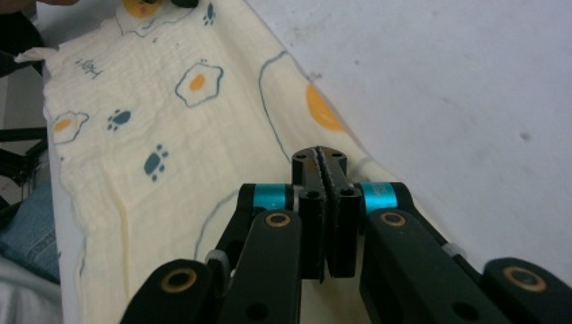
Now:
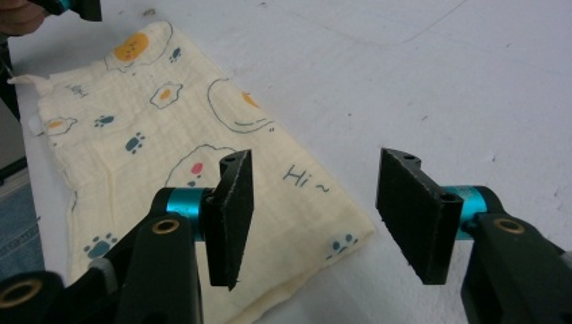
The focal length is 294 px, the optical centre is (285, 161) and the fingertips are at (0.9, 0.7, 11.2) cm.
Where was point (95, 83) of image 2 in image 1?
[109, 54]
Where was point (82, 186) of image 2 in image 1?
[92, 235]
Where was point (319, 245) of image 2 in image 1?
out of view
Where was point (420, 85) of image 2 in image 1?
out of view
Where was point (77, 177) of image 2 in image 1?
[86, 217]
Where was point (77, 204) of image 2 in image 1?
[85, 266]
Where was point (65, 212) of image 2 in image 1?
[74, 274]
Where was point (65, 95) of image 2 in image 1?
[75, 75]
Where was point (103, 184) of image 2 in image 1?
[115, 234]
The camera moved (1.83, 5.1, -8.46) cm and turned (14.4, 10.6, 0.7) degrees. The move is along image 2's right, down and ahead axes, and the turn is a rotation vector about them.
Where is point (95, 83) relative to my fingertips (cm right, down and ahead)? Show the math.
Same point in image 1: (109, 54)
Lens distortion: small
Without the rotation = (109, 54) rotated by (-14.4, -10.6, -0.7) degrees = (38, 126)
Disparity in x = 38 - 95 = -57 px
Pixels from centre = 38 - 285 = -247 px
Depth = (focal length * move right - pixels from centre * move ahead) / disparity = (294 * 1.83 - (-247) * (-8.46)) / (-57) = (538.02 - 2089.62) / (-57) = -1551.6 / (-57) = 27.2 cm
Right of the camera ≈ -17.8 cm
Down from the camera ≈ -7.3 cm
Offset = (right, down, depth) - fingertips = (-17.8, -7.3, 27.2) - (0.9, 0.7, 11.2) = (-18.7, -8.0, 16.0) cm
Would closing now pinch that exact spot? no
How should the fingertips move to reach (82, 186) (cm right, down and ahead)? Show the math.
Same point in image 1: (92, 235)
Lens distortion: small
Without the rotation = (92, 235) rotated by (-14.4, -10.6, -0.7) degrees = (-27, 346)
Disparity in y = 346 - 186 = 160 px
Pixels from centre = 346 - 161 = 185 px
Depth = (focal length * move down - pixels from centre * move ahead) / disparity = (294 * 5.1 - 185 * (-8.46)) / 160 = (1499.4 - (-1565.1)) / 160 = 3064.5 / 160 = 19.2 cm
Right of the camera ≈ -13.4 cm
Down from the camera ≈ 1.7 cm
Offset = (right, down, depth) - fingertips = (-13.4, 1.7, 19.2) - (0.9, 0.7, 11.2) = (-14.3, 1.0, 8.0) cm
Would closing now pinch that exact spot? no
